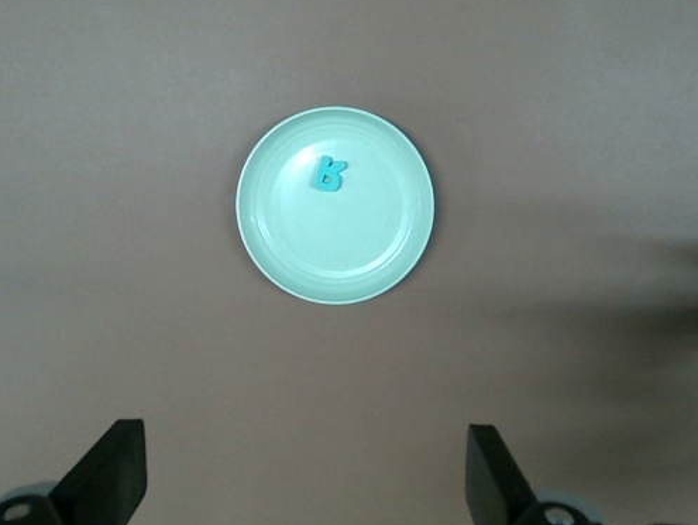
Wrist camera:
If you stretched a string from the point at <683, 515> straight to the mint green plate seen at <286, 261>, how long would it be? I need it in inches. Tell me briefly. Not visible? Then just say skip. roughly 21.3 in
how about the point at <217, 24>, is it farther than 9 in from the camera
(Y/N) Y
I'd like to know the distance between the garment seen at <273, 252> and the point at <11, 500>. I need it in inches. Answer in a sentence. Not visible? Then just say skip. skip
